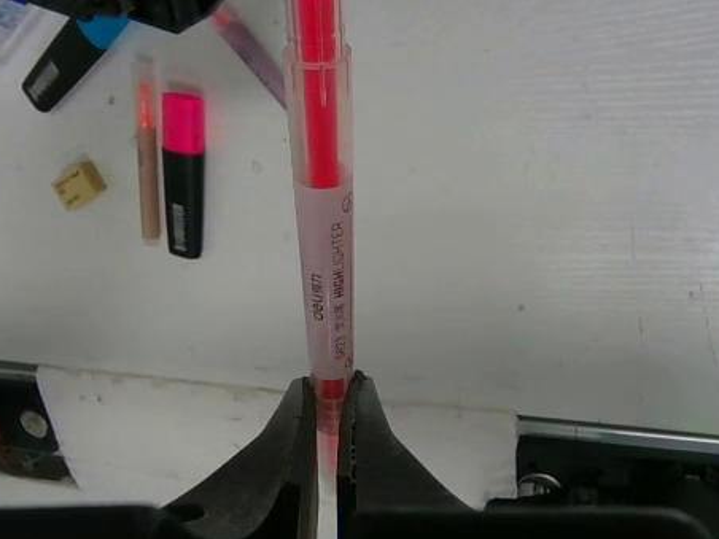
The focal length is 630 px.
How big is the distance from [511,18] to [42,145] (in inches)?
12.76

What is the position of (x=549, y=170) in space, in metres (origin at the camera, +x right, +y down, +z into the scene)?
(0.099, -0.051, 0.330)

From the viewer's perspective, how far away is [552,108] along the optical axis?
319mm

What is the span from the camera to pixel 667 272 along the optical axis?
32.8 centimetres

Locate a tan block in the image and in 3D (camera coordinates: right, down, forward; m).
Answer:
(80, 185), at (-0.189, -0.057, 0.426)

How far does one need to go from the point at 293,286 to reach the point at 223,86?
0.13m

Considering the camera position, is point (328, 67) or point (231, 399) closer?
point (328, 67)

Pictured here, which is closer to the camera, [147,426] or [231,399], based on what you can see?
[231,399]

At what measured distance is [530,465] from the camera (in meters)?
0.40

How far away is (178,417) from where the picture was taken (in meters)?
0.49

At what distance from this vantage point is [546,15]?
30.5 centimetres

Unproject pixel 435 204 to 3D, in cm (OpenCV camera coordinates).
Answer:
(4.3, -3.6, 35.8)

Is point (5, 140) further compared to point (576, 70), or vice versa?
point (5, 140)

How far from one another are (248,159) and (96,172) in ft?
0.39

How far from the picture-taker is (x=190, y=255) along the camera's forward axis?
1.373ft

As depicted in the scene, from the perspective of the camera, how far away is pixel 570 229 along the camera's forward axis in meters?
0.34

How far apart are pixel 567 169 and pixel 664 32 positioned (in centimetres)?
7.4

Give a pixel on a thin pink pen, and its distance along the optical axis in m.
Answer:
(322, 161), 0.098 m

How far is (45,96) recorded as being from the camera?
410 millimetres
